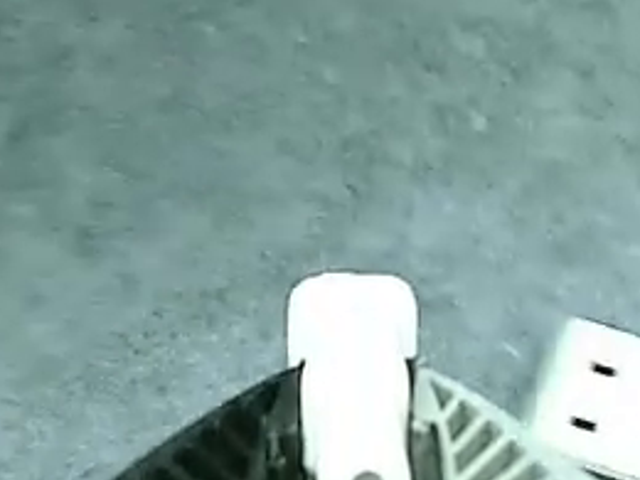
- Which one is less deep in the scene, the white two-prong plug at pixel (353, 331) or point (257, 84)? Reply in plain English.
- In the depth comparison of the white two-prong plug at pixel (353, 331) and point (257, 84), the closer one is the white two-prong plug at pixel (353, 331).
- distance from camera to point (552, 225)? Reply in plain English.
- Looking through the camera, point (552, 225) is about 25.1 cm away.
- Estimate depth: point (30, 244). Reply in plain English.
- Seen from the camera, point (30, 244) lies at a depth of 26.5 cm.
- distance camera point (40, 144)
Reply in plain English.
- Looking through the camera, point (40, 144) is about 26.7 cm away.
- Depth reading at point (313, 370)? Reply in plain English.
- Point (313, 370) is at a depth of 12.8 cm.
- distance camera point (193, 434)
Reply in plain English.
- The distance between the lens and point (193, 434) is 11.7 cm.
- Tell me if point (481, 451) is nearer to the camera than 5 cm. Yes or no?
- no
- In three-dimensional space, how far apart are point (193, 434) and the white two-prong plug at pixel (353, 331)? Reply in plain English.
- Straight-line distance, point (193, 434) to the white two-prong plug at pixel (353, 331): 2.4 cm.
